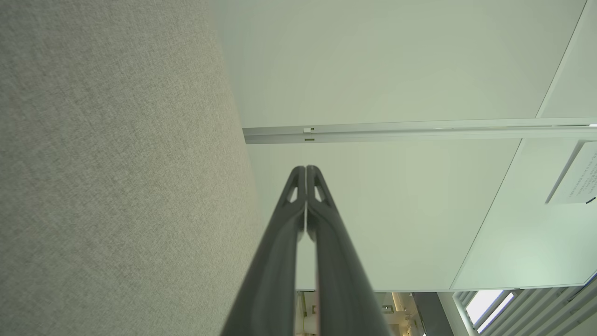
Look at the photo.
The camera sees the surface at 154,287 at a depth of 19 cm.
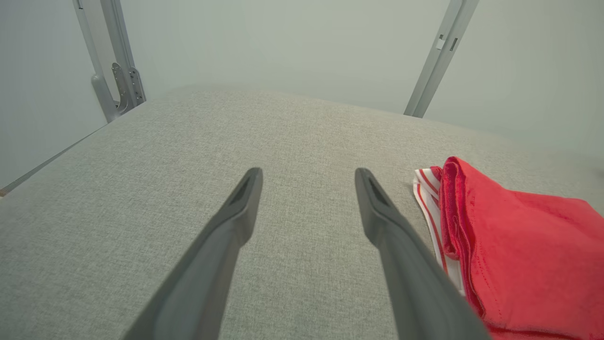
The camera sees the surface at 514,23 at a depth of 54 cm.
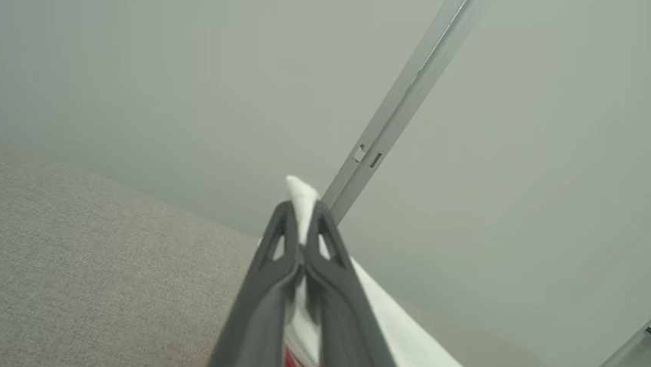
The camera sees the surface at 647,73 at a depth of 66 cm.
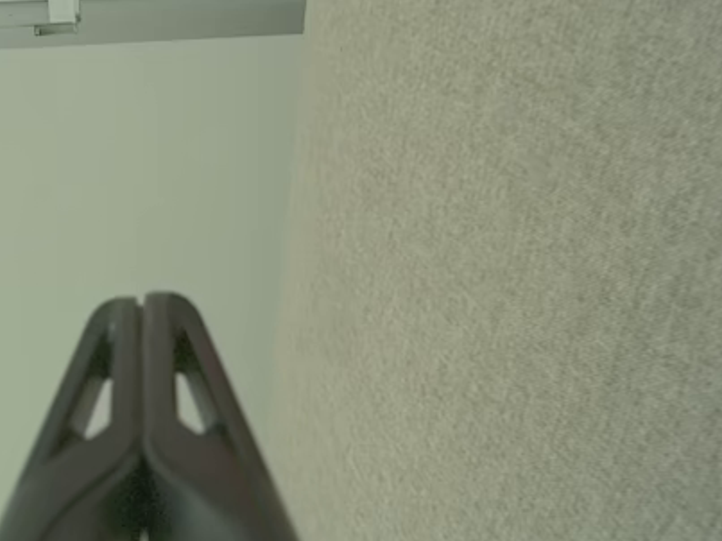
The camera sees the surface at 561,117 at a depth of 24 cm.
